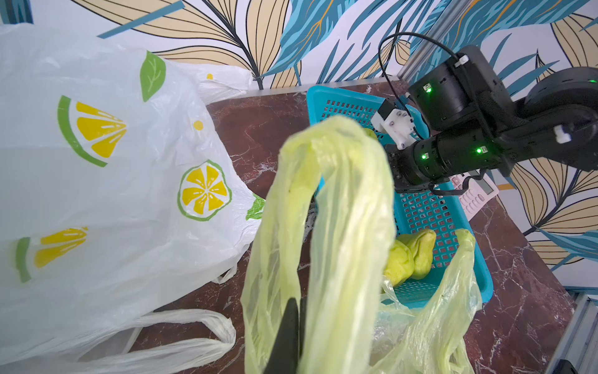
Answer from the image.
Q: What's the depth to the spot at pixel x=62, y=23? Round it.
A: About 28 cm.
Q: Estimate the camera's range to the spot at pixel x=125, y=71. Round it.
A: About 22 cm.
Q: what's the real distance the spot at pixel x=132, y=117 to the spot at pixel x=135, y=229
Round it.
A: About 11 cm.
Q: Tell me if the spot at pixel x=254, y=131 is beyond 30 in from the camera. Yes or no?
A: No.
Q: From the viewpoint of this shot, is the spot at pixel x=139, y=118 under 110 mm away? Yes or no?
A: No.
